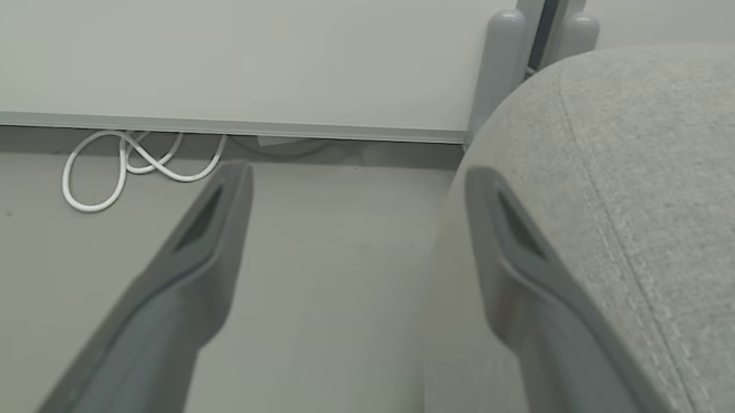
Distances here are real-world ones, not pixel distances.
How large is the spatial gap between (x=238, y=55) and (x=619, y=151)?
0.476 m

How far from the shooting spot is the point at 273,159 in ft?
2.420

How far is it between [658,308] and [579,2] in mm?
483

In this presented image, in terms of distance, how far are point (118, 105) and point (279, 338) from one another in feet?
1.131

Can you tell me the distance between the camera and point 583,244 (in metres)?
0.202

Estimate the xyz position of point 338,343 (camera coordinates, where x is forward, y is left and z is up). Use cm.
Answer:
(54.5, 2.9, -13.3)

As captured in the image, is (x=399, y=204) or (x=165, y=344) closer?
(x=165, y=344)

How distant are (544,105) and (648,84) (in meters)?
0.049

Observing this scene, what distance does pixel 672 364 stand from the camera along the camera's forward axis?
0.514 ft

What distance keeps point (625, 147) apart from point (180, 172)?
60.2 centimetres

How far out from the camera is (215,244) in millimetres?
85

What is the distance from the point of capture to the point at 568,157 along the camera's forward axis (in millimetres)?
236

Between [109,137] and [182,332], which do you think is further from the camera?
[109,137]

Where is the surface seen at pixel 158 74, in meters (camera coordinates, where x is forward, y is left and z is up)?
(0.617, 0.244, 0.153)

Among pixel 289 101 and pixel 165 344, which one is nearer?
pixel 165 344

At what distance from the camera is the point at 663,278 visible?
0.175m

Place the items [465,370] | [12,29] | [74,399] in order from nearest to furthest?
[74,399], [465,370], [12,29]

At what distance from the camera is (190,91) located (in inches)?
24.88

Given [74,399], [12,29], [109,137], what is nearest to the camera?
[74,399]

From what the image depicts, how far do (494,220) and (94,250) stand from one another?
61.6 centimetres

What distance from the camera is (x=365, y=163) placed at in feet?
2.444

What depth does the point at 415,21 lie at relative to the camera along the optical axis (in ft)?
1.878

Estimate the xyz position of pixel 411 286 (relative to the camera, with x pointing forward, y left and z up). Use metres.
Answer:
(0.599, -0.046, -0.085)
